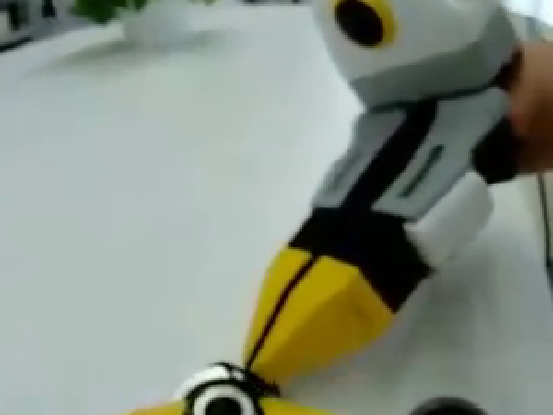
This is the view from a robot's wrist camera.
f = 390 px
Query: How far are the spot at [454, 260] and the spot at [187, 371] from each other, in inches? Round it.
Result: 6 inches
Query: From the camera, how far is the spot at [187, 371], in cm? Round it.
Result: 15 centimetres
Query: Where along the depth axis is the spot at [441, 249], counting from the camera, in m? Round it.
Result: 0.12 metres
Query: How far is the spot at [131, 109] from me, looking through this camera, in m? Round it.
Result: 0.40 metres
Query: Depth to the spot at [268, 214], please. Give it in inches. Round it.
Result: 10 inches
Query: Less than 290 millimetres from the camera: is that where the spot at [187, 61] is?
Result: nope
